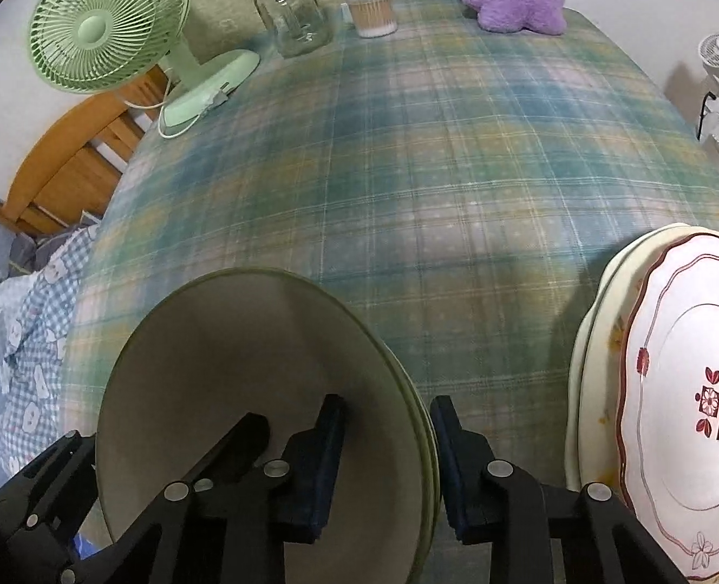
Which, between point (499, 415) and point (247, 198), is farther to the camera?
point (247, 198)

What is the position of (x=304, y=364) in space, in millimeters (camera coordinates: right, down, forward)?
(-20, 26, 117)

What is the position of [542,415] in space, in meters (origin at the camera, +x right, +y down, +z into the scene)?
(0.093, 0.063, 0.144)

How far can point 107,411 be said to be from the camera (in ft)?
0.32

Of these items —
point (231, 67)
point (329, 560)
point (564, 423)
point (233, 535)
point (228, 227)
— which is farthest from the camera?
point (231, 67)

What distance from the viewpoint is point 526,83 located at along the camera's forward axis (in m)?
0.24

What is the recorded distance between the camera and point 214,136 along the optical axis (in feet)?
1.08

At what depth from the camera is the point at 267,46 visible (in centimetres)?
41.4

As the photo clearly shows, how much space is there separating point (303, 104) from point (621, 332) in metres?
0.33

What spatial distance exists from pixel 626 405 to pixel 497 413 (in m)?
0.07

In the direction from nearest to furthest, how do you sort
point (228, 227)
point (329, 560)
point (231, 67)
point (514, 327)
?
point (329, 560) → point (514, 327) → point (228, 227) → point (231, 67)

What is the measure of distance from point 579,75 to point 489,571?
0.42 meters

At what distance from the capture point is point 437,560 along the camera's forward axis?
12.7 cm

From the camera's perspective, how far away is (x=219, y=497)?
0.212ft

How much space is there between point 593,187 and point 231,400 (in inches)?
10.06

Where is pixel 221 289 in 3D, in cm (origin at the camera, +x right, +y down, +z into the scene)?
(-4.7, -0.2, 10.6)

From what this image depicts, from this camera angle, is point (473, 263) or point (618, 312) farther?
point (473, 263)

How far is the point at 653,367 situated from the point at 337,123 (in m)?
0.29

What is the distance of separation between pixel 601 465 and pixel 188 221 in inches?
13.35

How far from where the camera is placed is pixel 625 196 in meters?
0.17

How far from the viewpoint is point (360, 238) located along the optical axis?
21.4 cm

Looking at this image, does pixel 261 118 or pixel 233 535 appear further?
pixel 261 118

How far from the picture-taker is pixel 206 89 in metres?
0.36
